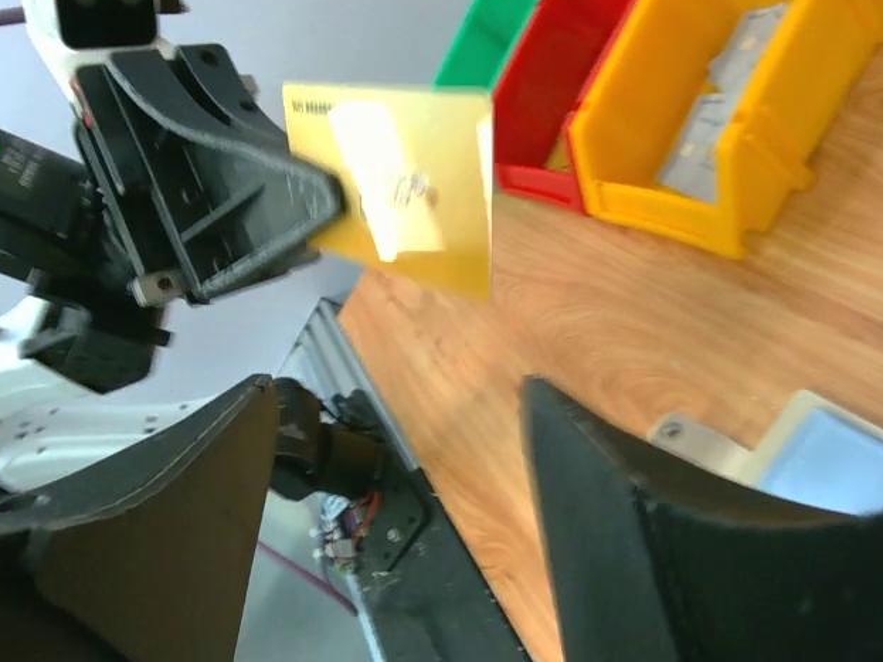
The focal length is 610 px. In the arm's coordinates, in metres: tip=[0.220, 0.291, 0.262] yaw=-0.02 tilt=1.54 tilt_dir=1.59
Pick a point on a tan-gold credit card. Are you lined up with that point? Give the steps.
Tan-gold credit card: at (401, 138)
Spot straight below the gripper: (824, 563)
Error right in the picture ≈ 0.024 m (measured parallel to the ground, though from here the point appears left of the landing spot)
Error up in the picture ≈ 0.064 m
Picture right, in the arm's axes = (cos(yaw), sin(yaw)) = (cos(-0.02), sin(-0.02)) = (1.000, -0.020)
Picture up, in the arm's axes = (-sin(yaw), cos(yaw)) = (0.020, 1.000)
Move = error right × picture right + error up × picture up = 0.024 × (1.000, -0.020) + 0.064 × (0.020, 1.000) = (0.025, 0.064) m
New position = tip + move = (0.220, 0.291) + (0.025, 0.064) = (0.245, 0.355) m
Distance to move = √(0.025² + 0.064²) = 0.069 m
Lined up (within 0.02 m)? 0.069 ≥ 0.02, so no
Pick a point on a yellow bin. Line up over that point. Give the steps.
Yellow bin: at (648, 84)
Spot straight below the gripper: (824, 563)
Error right in the picture ≈ 0.025 m (measured parallel to the ground, though from here the point appears left of the landing spot)
Error up in the picture ≈ 0.290 m
Picture right, in the arm's axes = (cos(yaw), sin(yaw)) = (cos(-0.02), sin(-0.02)) = (1.000, -0.020)
Picture up, in the arm's axes = (-sin(yaw), cos(yaw)) = (0.020, 1.000)
Move = error right × picture right + error up × picture up = 0.025 × (1.000, -0.020) + 0.290 × (0.020, 1.000) = (0.031, 0.289) m
New position = tip + move = (0.220, 0.291) + (0.031, 0.289) = (0.251, 0.580) m
Distance to move = √(0.031² + 0.289²) = 0.291 m
Lined up to begin with (within 0.02 m)? 0.291 ≥ 0.02, so no
